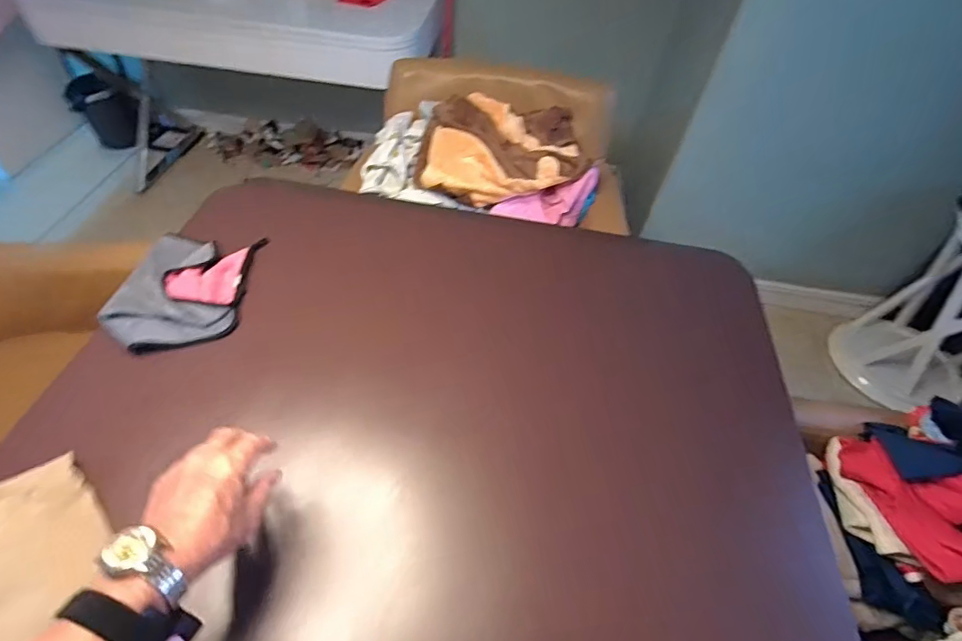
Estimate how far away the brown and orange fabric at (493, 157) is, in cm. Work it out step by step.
Edges: (426, 133), (593, 164)
Physical size ≈ 41.5 cm
Size in the image = √((593 − 426)² + (164 − 133)²) = 170 px
Focal length ≈ 490 px
Depth = focal length × physical size / size in the image = 490 × 41.5 / 170 = 119.6 cm
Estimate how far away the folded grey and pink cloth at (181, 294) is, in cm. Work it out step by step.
Edges: (99, 325), (266, 241)
Physical size ≈ 28.0 cm
Size in the image = √((266 − 99)² + (325 − 241)²) = 187 px
Depth = focal length × physical size / size in the image = 490 × 28.0 / 187 = 73.4 cm
